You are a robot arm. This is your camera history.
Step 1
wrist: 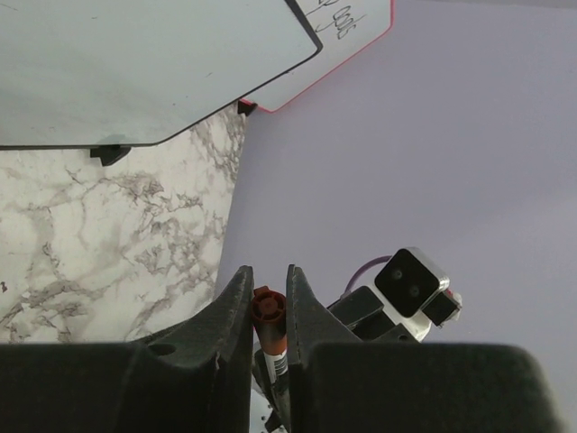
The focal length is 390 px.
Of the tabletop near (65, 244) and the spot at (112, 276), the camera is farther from the spot at (112, 276).
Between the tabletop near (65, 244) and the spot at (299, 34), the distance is 28.3 centimetres.
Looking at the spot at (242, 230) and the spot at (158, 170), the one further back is the spot at (242, 230).
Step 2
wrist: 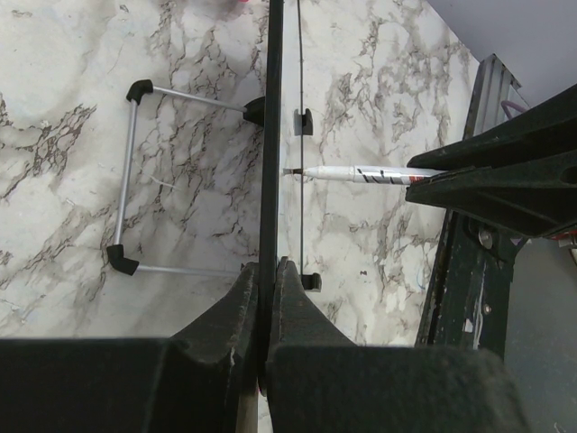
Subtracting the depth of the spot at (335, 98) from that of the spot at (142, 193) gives -15.7 centimetres.
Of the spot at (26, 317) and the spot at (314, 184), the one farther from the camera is the spot at (314, 184).
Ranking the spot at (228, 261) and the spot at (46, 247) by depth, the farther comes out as the spot at (228, 261).
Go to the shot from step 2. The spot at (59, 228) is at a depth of 26.1 centimetres.
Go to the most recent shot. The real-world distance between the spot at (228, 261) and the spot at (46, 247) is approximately 13.0 centimetres.
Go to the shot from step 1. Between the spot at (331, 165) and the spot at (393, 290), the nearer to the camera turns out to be the spot at (393, 290).
